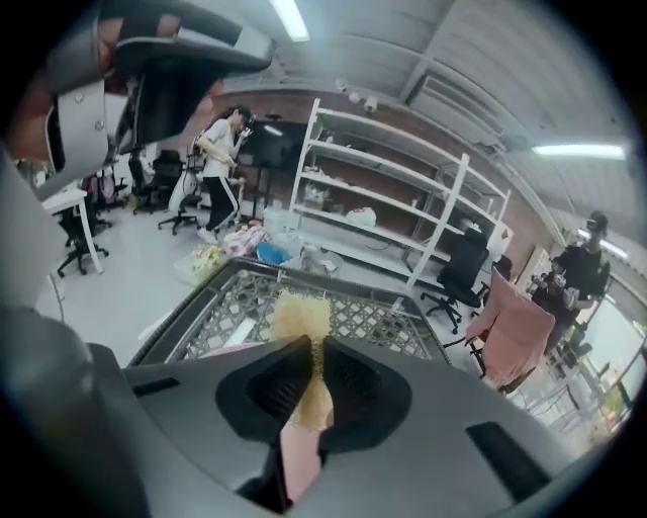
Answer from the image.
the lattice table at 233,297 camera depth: 0.3 m.
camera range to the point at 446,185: 1.9 m.
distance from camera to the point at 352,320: 0.4 m.
